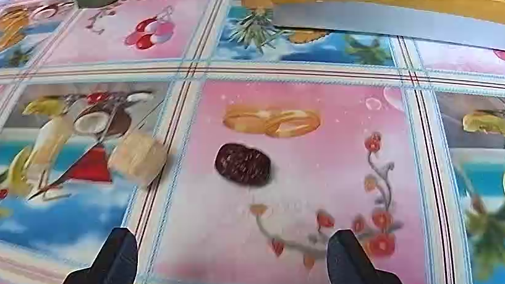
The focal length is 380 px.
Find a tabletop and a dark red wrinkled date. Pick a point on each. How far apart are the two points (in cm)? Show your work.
Tabletop: at (298, 55), depth ≈ 25.2 cm
Dark red wrinkled date: at (244, 165), depth ≈ 18.3 cm
Offset across the image ≈ 7.9 cm
Depth offset = 25.2 − 18.3 = 6.9 cm
Distance = √(offset across the image² + depth offset²) = √(7.9² + 6.9²) = 10.5 cm
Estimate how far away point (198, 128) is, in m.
0.22
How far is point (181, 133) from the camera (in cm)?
21.6
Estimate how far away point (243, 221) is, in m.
0.17
